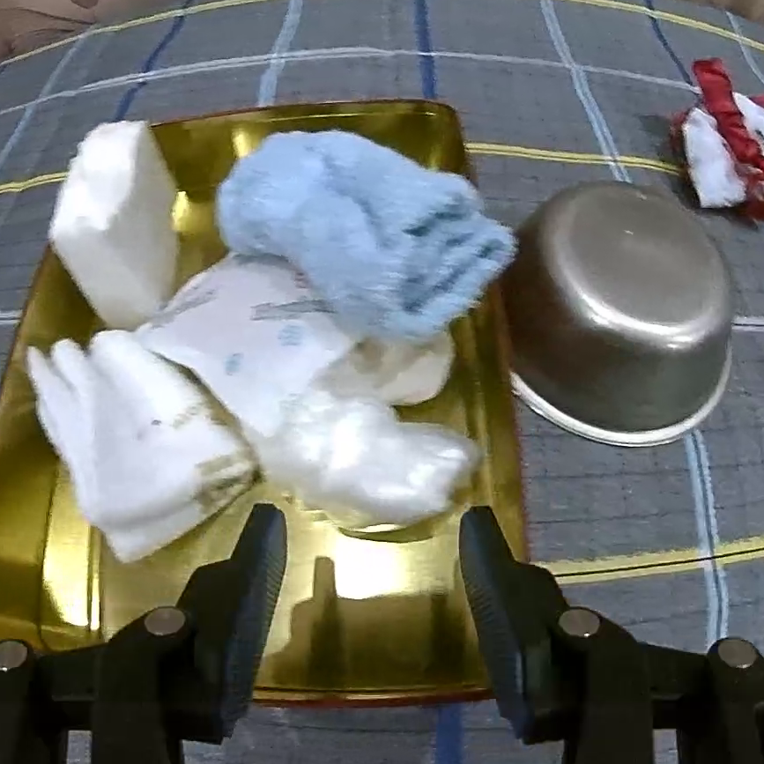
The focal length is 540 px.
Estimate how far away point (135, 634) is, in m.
0.071
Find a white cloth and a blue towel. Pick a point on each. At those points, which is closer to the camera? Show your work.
White cloth: at (142, 447), depth ~ 16.6 cm
Blue towel: at (391, 240), depth ~ 14.3 cm
Comparison: 14.3 < 16.6
Closer: blue towel
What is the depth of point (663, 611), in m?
0.162
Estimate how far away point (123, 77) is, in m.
0.338
